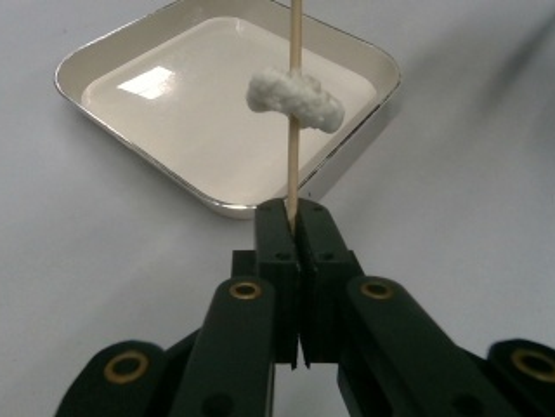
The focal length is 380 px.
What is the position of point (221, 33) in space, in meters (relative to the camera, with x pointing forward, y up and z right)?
(0.253, 0.118, -0.039)

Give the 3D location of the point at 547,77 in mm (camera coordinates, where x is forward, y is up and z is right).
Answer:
(263, 87, 178)

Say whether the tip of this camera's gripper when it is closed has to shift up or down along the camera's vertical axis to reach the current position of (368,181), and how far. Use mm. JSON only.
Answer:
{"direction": "up", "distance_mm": 21}

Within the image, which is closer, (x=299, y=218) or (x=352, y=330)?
(x=352, y=330)

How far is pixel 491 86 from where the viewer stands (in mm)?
251

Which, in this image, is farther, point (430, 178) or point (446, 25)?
point (446, 25)

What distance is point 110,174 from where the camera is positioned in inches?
6.92

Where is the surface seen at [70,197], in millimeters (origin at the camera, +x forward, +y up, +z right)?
(166, 5, -95)

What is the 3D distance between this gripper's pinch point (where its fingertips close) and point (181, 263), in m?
0.059

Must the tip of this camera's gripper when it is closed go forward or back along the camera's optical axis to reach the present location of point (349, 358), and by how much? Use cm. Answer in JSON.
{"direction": "back", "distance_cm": 4.1}

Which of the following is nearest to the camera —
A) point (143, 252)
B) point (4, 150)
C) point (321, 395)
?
point (321, 395)

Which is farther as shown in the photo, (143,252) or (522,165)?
(522,165)

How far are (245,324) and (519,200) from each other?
185mm

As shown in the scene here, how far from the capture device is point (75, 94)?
196mm

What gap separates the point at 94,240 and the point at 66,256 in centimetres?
1.2

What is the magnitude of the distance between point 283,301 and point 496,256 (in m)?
0.136

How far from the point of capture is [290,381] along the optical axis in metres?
0.133

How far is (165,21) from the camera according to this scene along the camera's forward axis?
235 mm

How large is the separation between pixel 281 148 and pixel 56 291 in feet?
0.401

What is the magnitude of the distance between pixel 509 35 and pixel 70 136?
0.312 metres

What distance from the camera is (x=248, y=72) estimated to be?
0.757ft

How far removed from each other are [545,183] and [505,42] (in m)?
0.138

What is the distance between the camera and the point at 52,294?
0.456 ft

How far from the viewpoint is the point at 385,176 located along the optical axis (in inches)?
7.68

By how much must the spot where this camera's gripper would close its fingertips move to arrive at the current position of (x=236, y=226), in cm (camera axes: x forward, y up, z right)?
(5.3, -0.1, -1.9)

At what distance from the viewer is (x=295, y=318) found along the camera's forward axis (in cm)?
7.9

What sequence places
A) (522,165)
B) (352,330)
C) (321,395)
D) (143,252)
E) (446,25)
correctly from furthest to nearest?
(446,25) > (522,165) > (143,252) > (321,395) > (352,330)
